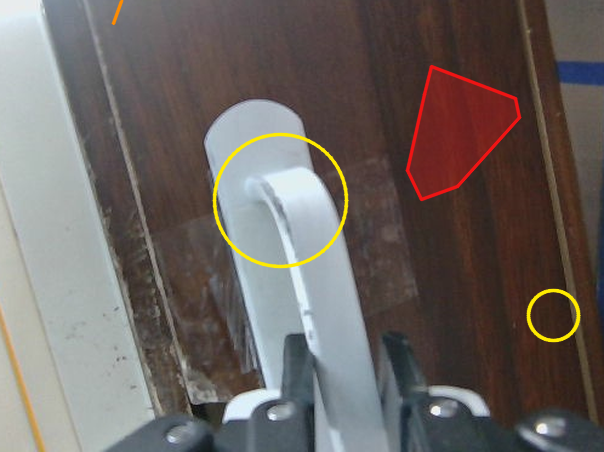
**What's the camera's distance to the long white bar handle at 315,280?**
approximately 5.5in

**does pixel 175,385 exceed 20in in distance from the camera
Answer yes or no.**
no

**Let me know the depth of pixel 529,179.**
approximately 10.0in

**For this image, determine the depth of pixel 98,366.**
approximately 8.3in

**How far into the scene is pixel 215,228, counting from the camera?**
approximately 7.7in

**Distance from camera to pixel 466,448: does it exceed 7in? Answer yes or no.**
no

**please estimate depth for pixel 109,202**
approximately 8.0in

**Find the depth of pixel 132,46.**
approximately 7.5in

